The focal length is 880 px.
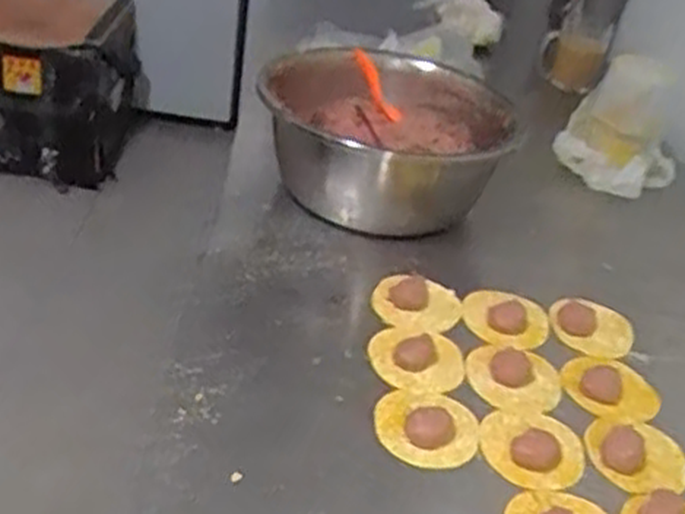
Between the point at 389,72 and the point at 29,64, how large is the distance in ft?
4.600

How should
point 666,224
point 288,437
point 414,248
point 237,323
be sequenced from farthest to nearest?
point 666,224
point 414,248
point 237,323
point 288,437

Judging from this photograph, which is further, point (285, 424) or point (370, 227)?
point (370, 227)

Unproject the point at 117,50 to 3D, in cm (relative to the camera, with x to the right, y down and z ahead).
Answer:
(-66.7, -61.3, 261.3)

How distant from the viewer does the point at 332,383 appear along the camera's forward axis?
71.9 centimetres

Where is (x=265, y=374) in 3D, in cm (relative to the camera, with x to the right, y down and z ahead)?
(-6.4, 9.7, 72.9)

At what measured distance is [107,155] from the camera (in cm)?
242.0

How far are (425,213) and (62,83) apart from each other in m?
1.619

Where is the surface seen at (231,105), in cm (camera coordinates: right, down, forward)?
(-34.4, -46.9, 273.2)

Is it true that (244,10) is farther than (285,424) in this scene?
Yes

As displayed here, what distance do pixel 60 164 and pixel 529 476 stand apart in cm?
194.5

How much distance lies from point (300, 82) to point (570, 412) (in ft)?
1.769

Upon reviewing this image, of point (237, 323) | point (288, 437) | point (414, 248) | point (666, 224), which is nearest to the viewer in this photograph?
point (288, 437)

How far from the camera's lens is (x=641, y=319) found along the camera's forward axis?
95.0 cm

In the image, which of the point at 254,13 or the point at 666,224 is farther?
the point at 254,13

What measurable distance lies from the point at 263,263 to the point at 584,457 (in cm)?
34.8

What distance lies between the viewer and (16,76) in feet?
7.051

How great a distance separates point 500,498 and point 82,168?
77.54 inches

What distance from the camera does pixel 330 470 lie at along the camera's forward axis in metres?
0.647

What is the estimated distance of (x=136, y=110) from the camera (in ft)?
8.969

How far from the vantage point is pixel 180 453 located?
0.640 meters

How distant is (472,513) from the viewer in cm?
62.5

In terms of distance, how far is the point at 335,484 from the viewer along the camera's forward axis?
2.092 feet
